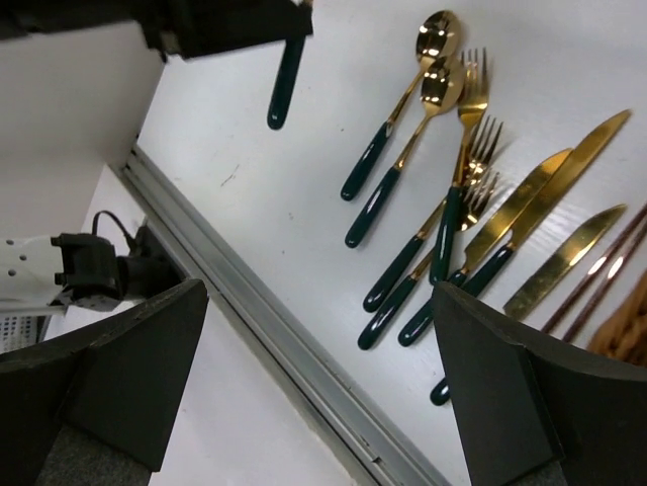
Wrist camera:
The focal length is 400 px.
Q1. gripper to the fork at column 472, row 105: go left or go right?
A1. right

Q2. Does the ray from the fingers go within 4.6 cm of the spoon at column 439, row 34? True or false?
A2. false

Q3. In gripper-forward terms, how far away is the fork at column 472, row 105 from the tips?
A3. 20.9 cm

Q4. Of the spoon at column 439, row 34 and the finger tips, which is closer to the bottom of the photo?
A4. the finger tips

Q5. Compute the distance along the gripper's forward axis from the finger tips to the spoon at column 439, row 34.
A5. 26.2 cm

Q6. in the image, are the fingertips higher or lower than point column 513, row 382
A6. higher

